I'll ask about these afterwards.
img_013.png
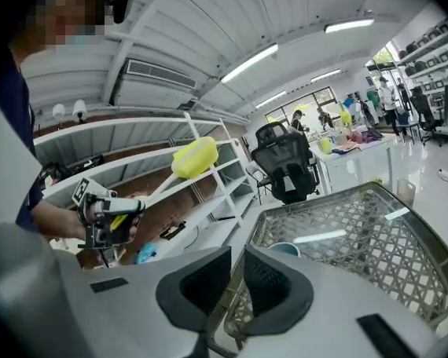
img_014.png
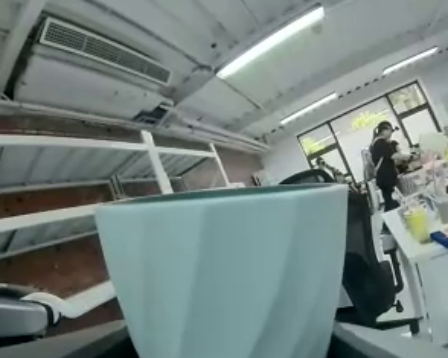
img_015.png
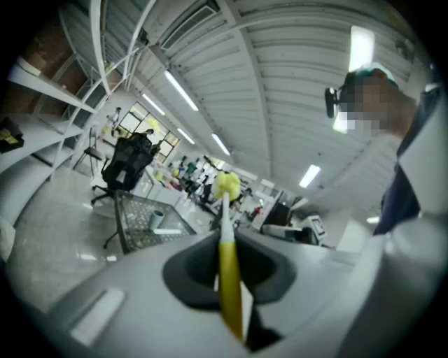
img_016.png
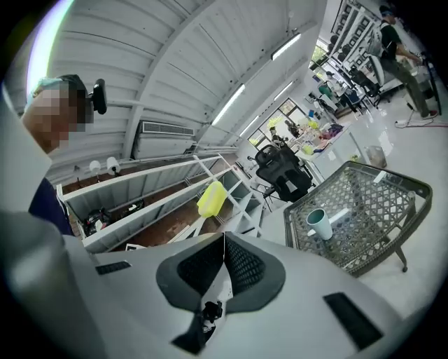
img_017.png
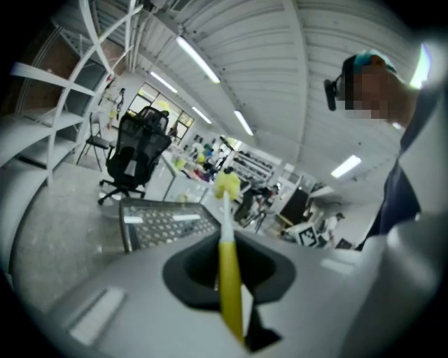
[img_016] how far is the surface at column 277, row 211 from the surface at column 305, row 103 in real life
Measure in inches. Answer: I get 199.1 inches.
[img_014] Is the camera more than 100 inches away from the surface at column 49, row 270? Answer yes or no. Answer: No.
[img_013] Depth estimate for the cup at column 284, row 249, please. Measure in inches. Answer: Looks like 7.8 inches.
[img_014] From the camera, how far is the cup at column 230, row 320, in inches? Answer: Estimated at 2.2 inches.
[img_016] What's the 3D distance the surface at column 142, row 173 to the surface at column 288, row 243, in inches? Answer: I'd say 53.7 inches.
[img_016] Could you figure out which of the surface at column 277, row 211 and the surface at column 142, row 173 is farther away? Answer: It's the surface at column 277, row 211.
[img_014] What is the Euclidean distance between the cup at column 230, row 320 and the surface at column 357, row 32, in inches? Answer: Somewhere around 146.1 inches.
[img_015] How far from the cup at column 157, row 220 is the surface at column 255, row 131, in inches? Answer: Somewhere around 103.2 inches.
